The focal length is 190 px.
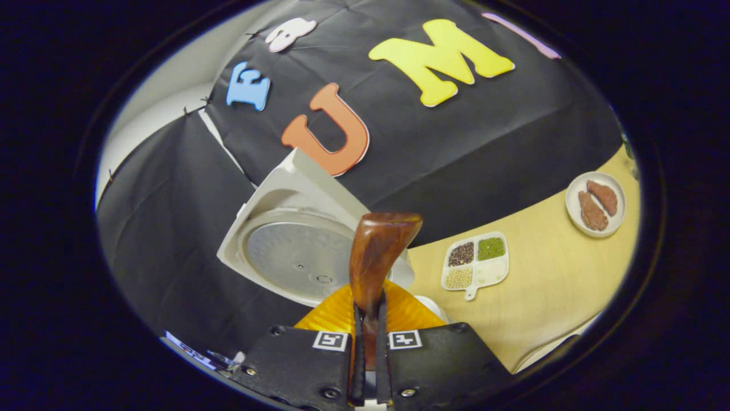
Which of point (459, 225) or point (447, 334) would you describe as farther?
point (459, 225)

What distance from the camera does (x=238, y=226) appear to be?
157 millimetres

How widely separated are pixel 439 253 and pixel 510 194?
0.295m

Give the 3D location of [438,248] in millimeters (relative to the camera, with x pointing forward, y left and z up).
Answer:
(500, -215, -136)

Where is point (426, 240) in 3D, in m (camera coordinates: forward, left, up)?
(0.577, -0.202, -0.120)

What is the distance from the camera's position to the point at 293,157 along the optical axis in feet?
0.426

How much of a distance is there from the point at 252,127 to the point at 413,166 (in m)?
0.580

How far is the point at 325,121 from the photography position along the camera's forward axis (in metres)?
0.474

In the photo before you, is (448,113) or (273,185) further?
(448,113)

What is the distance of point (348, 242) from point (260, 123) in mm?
608

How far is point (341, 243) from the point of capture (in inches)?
6.63

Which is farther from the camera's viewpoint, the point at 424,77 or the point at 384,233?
the point at 424,77

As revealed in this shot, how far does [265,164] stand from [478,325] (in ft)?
2.532

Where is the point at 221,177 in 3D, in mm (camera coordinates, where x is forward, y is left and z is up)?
(565, 602, 146)

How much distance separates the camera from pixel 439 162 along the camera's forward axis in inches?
17.85

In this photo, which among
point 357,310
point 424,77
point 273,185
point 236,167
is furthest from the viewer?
point 236,167

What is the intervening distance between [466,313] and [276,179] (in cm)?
40.2

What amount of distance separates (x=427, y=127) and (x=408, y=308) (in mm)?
463

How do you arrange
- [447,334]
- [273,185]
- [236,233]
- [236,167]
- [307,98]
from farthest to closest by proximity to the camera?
1. [236,167]
2. [307,98]
3. [236,233]
4. [273,185]
5. [447,334]

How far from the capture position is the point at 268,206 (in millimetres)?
149

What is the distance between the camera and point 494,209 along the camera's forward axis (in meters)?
0.459

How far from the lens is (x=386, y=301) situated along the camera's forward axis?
10.2cm

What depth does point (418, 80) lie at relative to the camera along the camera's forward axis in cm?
34.5
